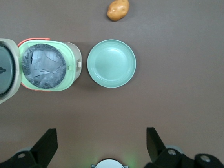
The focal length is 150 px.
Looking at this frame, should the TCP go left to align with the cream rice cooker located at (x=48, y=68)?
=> Yes.
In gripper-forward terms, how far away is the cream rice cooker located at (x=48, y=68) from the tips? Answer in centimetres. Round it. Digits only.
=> 31
